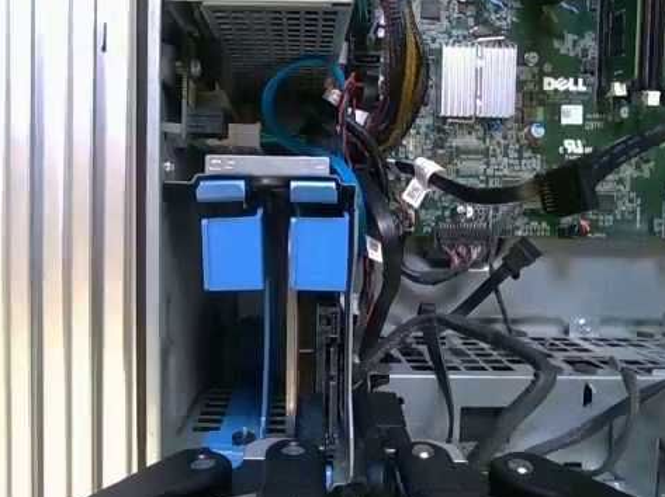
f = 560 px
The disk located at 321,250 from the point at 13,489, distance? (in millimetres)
297
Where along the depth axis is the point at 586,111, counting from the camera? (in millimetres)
339
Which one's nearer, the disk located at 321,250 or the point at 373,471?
point at 373,471
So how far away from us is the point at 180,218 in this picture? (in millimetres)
214
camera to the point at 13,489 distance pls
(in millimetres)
348
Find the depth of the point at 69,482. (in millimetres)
351
